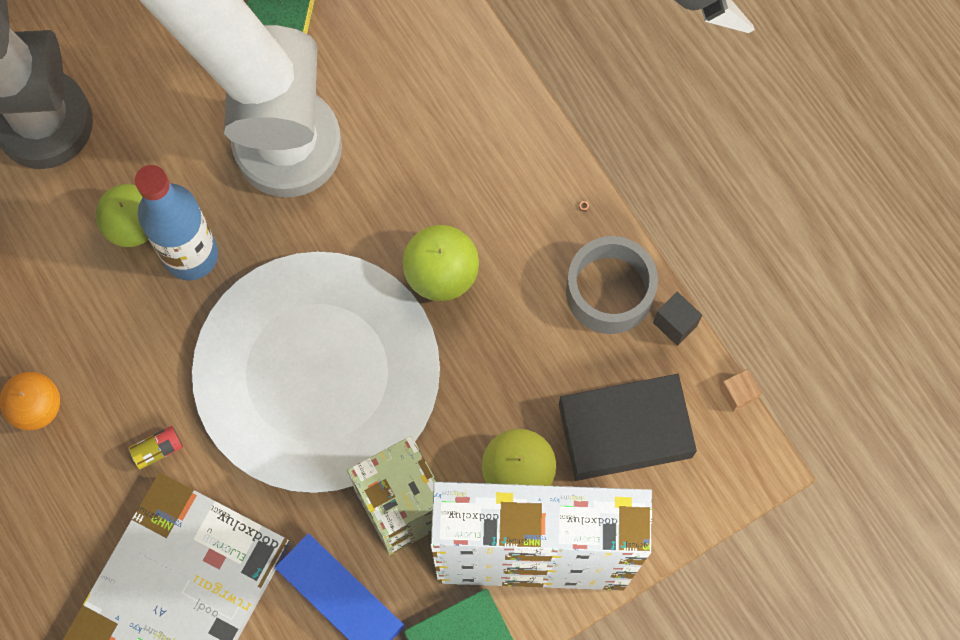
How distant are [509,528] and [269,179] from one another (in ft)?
1.777

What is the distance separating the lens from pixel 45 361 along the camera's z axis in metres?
1.812

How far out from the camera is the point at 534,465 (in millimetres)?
1715

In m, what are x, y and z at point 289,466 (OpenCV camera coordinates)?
(-0.196, 0.151, 1.771)

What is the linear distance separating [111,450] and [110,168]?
1.023 feet

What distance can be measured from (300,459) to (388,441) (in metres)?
0.092

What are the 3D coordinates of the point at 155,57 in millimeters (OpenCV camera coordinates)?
(-359, -291, 1904)

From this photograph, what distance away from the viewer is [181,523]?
68.78 inches

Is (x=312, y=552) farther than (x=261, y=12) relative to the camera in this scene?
No

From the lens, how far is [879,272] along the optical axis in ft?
8.969

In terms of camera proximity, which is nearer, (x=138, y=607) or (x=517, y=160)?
(x=138, y=607)

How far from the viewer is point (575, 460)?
174.2 centimetres

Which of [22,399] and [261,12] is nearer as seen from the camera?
[22,399]

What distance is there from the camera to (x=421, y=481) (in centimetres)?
164.8

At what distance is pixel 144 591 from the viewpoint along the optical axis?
1729mm

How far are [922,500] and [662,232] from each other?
58.0 centimetres

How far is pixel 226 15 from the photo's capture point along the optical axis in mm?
1522
